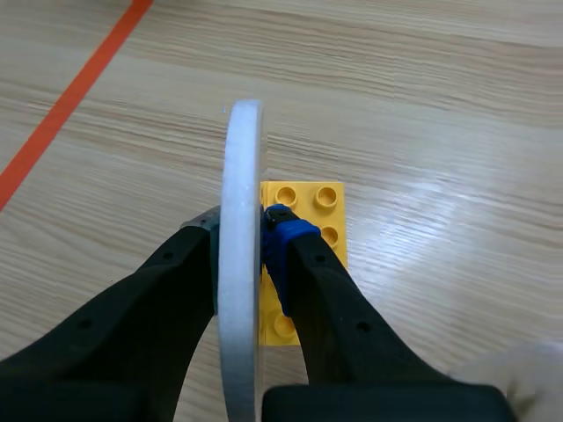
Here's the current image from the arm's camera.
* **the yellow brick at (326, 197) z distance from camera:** 15.6 cm
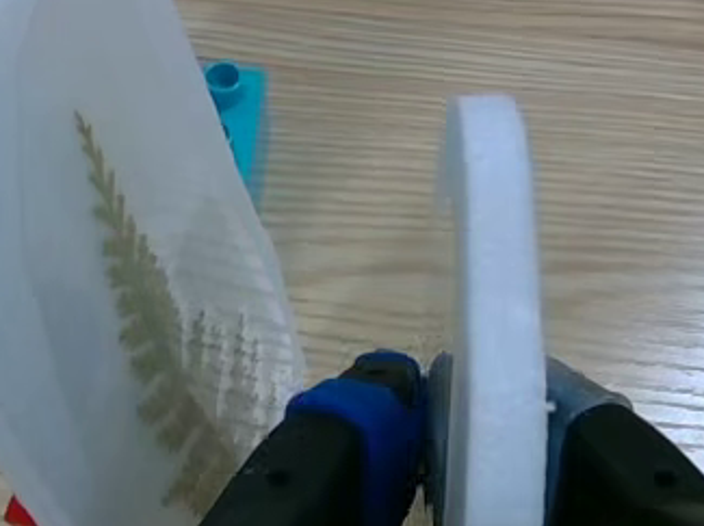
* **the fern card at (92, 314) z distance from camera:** 8.2 cm
